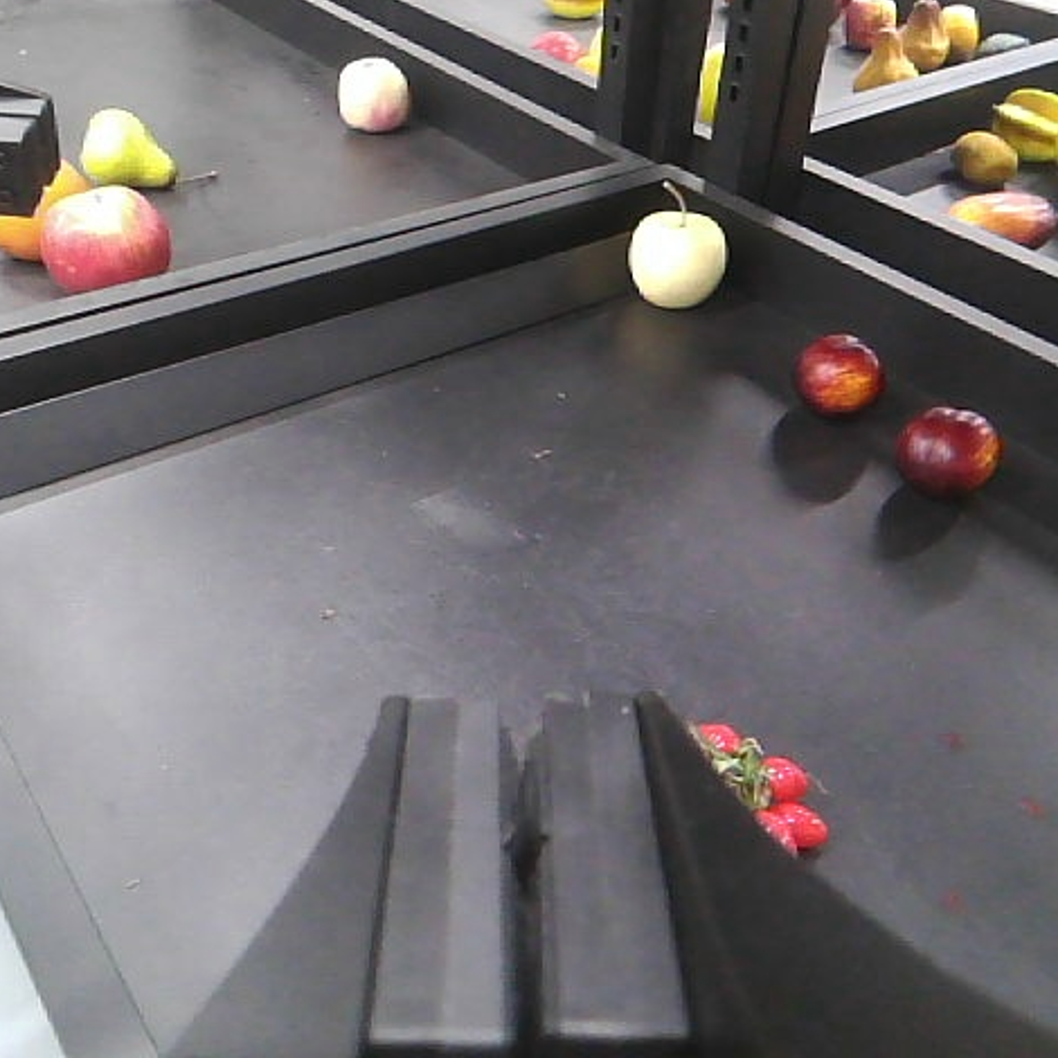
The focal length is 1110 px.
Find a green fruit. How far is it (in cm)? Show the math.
Position in the image: (120, 151)
Edge pixels: (82, 147), (160, 147)
Size in pixels = 160 - 82 = 78 px
True size: about 7.1 cm
Distance = focal length * true size / size in pixels = 1110 * 7.1 / 78 = 101.0 cm
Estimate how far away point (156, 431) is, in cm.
75.8
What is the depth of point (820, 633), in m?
0.65
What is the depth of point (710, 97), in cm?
123.6
